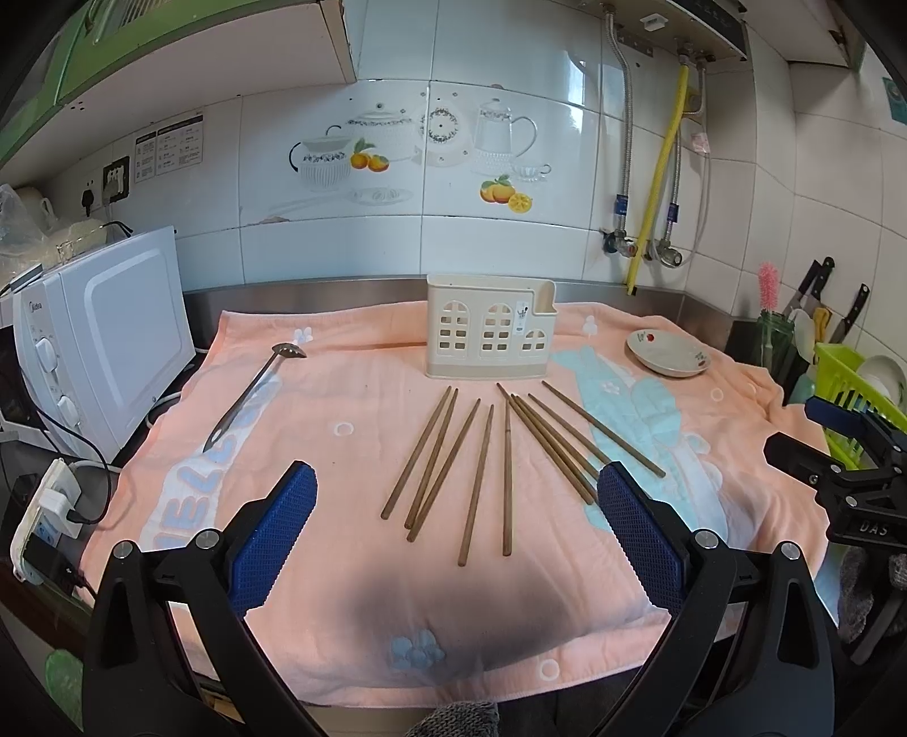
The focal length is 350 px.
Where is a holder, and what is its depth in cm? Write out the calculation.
Pixel: (489, 335)
Opposite edges: (427, 326), (553, 328)
Size in the image = sqrt((553 - 427)**2 + (328 - 326)**2) = 126 px
Real size ~ 18.8 cm
Distance from the camera = focal length * real size / size in the image = 350 * 18.8 / 126 = 52.2 cm
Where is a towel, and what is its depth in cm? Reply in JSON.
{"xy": [352, 590], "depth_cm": 22.4}
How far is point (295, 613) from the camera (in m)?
0.20
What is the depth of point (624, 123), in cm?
52.1
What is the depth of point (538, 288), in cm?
53.3
